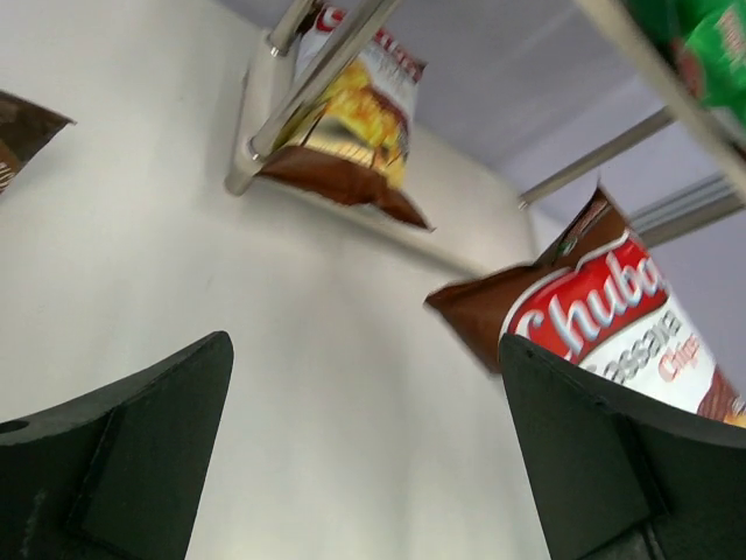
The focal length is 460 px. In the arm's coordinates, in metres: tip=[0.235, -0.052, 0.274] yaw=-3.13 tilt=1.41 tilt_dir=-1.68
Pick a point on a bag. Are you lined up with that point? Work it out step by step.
Bag: at (345, 152)
Going straight down, the gripper lands at: (148, 447)
Error right in the picture ≈ 0.071 m
Error up in the picture ≈ 0.234 m
Picture right, in the arm's axes = (cos(yaw), sin(yaw)) = (cos(-3.13), sin(-3.13)) = (-1.000, -0.012)
Picture up, in the arm's axes = (-sin(yaw), cos(yaw)) = (0.012, -1.000)
Move = error right * picture right + error up * picture up = 0.071 * (-1.000, -0.012) + 0.234 * (0.012, -1.000) = (-0.068, -0.235) m
New position = tip + move = (0.235, -0.052) + (-0.068, -0.235) = (0.167, -0.287) m
Length of the move = sqrt((-0.068)^2 + (-0.235)^2) = 0.245 m
Lined up (within 0.02 m)? 0.245 >= 0.02, so no
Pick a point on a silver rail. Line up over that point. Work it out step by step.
Silver rail: at (358, 28)
Going straight down, the gripper lands at: (148, 447)
Error right in the picture ≈ 0.022 m
Error up in the picture ≈ 0.257 m
Picture right, in the arm's axes = (cos(yaw), sin(yaw)) = (cos(-3.13), sin(-3.13)) = (-1.000, -0.012)
Picture up, in the arm's axes = (-sin(yaw), cos(yaw)) = (0.012, -1.000)
Move = error right * picture right + error up * picture up = 0.022 * (-1.000, -0.012) + 0.257 * (0.012, -1.000) = (-0.019, -0.257) m
New position = tip + move = (0.235, -0.052) + (-0.019, -0.257) = (0.216, -0.309) m
Length of the move = sqrt((-0.019)^2 + (-0.257)^2) = 0.258 m
Lined up to begin with (within 0.02 m)? 0.258 >= 0.02, so no
